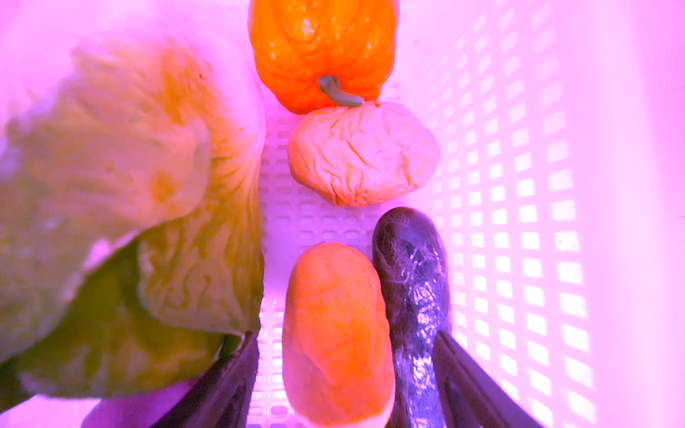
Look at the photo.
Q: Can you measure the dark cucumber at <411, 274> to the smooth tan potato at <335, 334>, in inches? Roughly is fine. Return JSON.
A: {"estimate_in": 2}
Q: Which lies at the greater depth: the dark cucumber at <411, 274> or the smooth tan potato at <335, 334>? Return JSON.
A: {"estimate": "dark cucumber"}
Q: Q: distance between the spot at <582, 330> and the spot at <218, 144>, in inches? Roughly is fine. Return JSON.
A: {"estimate_in": 6}
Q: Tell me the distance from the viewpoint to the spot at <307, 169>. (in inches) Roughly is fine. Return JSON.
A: {"estimate_in": 5}
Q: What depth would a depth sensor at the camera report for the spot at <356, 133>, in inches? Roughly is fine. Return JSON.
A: {"estimate_in": 4}
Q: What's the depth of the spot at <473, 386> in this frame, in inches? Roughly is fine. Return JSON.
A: {"estimate_in": 3}
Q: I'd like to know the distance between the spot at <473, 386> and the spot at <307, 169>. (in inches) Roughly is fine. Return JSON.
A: {"estimate_in": 4}
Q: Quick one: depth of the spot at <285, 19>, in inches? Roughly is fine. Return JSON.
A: {"estimate_in": 4}
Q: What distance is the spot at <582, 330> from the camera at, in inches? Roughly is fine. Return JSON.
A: {"estimate_in": 3}
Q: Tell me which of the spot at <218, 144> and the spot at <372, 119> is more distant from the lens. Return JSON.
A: {"estimate": "spot at <372, 119>"}
